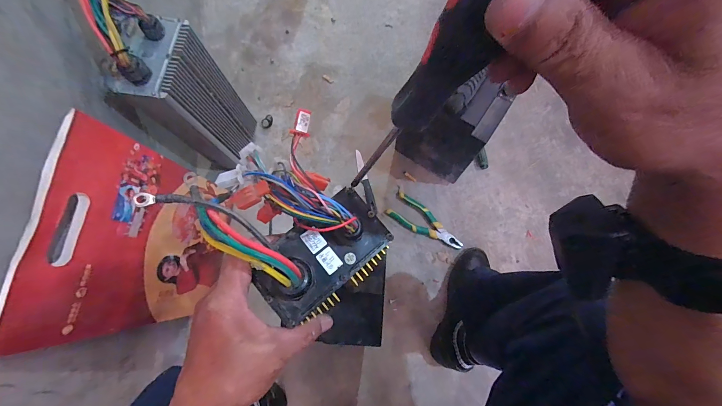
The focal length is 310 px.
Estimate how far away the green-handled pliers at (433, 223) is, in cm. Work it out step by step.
Edge pixels: (397, 198), (462, 243)
True span across the view ≈ 19.3 cm
Span in the image = √((462 - 397)² + (243 - 198)²) = 79 px
Distance from the camera = focal length × true span / span in the image = 310 × 19.3 / 79 = 75.7 cm
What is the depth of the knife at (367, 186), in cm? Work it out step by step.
Edge pixels: (355, 150), (374, 215)
True span across the view ≈ 17.3 cm
Span in the image = √((374 - 355)² + (215 - 150)²) = 68 px
Distance from the camera = focal length × true span / span in the image = 310 × 17.3 / 68 = 78.9 cm
